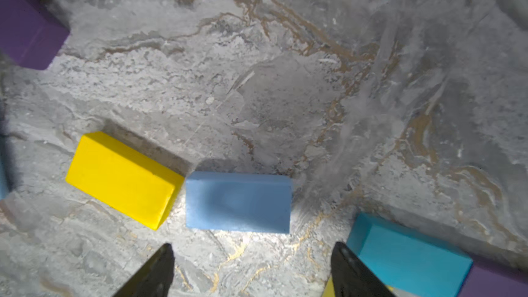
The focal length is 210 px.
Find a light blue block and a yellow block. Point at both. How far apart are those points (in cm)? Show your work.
Light blue block: at (232, 201), depth: about 11.4 cm
Yellow block: at (114, 173), depth: about 11.5 cm
Gap in the image plane: about 6.7 cm
Depth gap = 11.5 - 11.4 = 0.1 cm
Total distance = sqrt(gap in the image plane^2 + depth gap^2) = sqrt(6.7^2 + 0.1^2) = 6.7 cm
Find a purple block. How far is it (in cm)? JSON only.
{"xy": [26, 32], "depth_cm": 10.9}
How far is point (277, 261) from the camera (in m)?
0.134
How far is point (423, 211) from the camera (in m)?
0.127
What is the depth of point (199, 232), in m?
0.134
